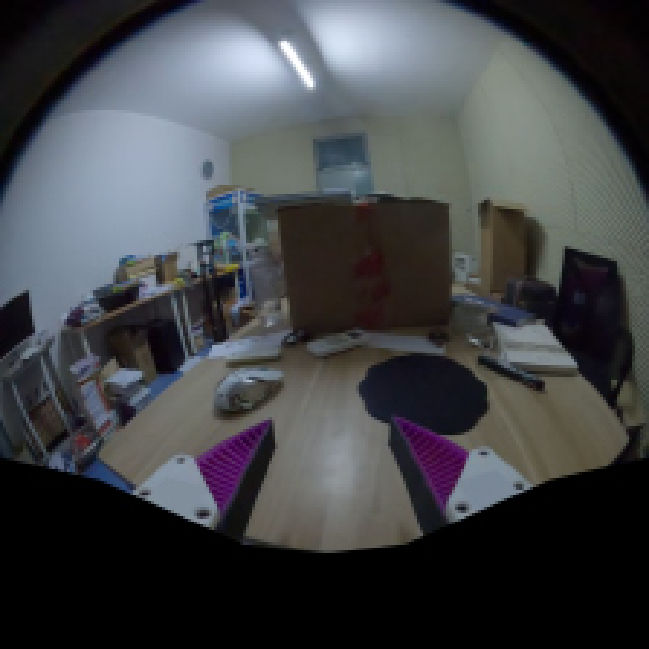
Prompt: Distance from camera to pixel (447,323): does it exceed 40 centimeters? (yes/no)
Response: Yes

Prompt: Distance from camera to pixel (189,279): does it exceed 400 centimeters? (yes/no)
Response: No

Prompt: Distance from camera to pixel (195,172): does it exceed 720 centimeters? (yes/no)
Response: No

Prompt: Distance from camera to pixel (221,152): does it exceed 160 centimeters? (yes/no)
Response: Yes

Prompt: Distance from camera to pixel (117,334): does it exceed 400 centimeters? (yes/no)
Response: No

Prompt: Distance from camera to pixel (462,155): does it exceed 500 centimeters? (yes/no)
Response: No

